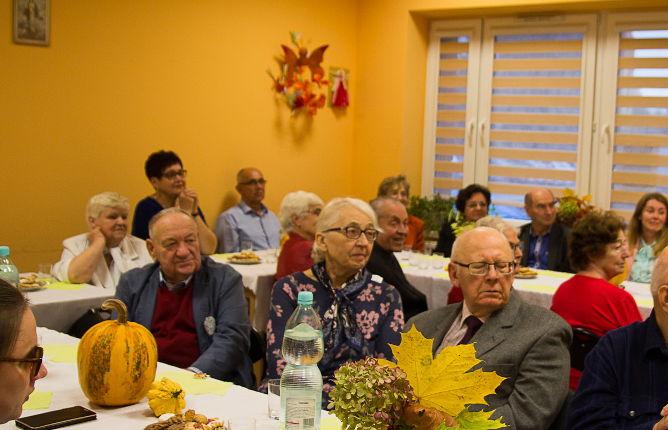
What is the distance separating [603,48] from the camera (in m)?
6.77

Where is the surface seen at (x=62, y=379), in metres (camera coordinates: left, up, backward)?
(0.85, -0.52, -2.52)

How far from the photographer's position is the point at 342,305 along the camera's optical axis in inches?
115

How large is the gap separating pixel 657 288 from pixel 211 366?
165cm

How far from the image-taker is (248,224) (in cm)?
658

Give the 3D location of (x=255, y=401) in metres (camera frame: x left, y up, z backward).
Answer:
(0.23, -0.56, -2.34)

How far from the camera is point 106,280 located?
174 inches

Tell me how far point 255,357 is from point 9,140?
2928 mm

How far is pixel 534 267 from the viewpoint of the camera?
5810 millimetres

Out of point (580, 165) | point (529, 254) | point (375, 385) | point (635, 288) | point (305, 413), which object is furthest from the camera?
point (580, 165)

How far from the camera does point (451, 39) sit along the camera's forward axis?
7718 mm

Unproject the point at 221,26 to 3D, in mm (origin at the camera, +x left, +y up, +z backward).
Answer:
(920, 1560, -6718)

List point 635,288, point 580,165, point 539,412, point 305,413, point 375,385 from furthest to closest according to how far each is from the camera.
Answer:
point 580,165 → point 635,288 → point 539,412 → point 305,413 → point 375,385

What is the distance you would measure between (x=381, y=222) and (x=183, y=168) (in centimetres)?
230

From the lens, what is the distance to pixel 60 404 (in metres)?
2.27

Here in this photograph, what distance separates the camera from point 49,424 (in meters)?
2.06

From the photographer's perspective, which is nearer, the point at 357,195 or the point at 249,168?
the point at 249,168

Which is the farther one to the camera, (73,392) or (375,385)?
(73,392)

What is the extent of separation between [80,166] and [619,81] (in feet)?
14.7

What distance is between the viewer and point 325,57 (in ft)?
24.8

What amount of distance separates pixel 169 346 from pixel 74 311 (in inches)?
35.6

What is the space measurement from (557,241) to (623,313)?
262 cm

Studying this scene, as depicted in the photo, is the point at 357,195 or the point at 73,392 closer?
the point at 73,392
